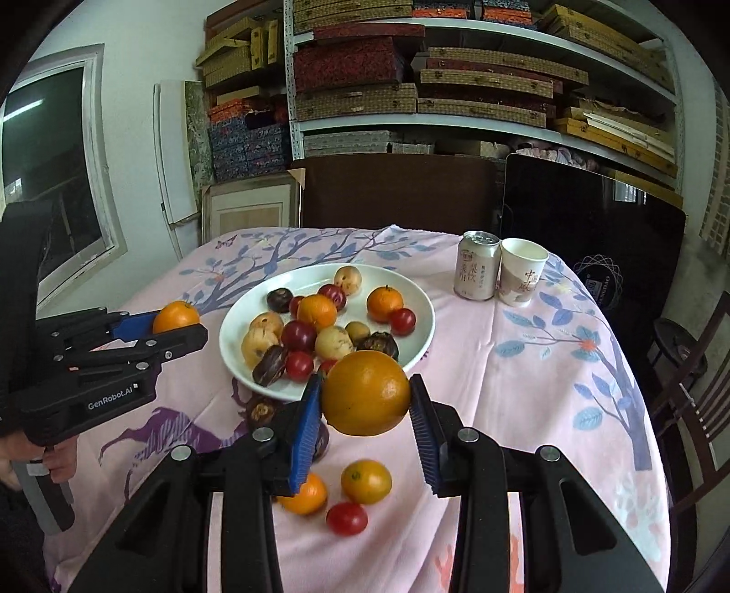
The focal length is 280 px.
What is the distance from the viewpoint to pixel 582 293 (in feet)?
1.216

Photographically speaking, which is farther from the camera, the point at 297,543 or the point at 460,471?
the point at 297,543

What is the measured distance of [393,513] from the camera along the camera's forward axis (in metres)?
0.170

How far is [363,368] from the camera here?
10.8 cm

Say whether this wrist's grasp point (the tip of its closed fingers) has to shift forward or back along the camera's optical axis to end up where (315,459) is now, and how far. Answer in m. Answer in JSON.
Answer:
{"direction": "forward", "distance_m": 0.081}

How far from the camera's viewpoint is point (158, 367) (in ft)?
0.393

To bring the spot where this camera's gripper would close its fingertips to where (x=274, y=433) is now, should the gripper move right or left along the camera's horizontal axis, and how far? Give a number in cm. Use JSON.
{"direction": "left", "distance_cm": 3.0}

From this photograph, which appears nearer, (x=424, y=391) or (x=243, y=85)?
(x=424, y=391)

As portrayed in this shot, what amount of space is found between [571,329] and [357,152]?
110.9 cm

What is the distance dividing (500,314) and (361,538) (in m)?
0.318

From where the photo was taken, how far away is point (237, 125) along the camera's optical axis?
1155mm

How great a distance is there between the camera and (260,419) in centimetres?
22.4

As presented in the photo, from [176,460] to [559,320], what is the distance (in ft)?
1.366

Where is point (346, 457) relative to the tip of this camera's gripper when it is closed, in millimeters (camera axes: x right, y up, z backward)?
(-19, -86, -84)

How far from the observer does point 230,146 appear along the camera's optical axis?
1.230 metres

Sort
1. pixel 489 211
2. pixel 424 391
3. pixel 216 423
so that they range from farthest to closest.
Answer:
1. pixel 489 211
2. pixel 216 423
3. pixel 424 391

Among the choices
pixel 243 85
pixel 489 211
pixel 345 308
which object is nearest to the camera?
pixel 345 308

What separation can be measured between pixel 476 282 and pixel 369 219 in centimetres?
88.1

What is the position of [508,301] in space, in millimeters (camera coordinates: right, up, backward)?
(203, 14, -370)

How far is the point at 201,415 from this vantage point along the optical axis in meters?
0.243

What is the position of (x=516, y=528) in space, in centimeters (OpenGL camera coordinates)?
(11.2, -16.2, -14.0)

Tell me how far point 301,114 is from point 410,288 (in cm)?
110.8

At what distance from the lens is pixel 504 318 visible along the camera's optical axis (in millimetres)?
347

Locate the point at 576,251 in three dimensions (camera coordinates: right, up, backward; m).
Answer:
(0.827, 0.235, -0.869)

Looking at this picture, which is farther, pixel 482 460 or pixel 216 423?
pixel 216 423

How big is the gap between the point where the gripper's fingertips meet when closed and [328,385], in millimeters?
26

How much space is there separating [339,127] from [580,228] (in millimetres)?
1095
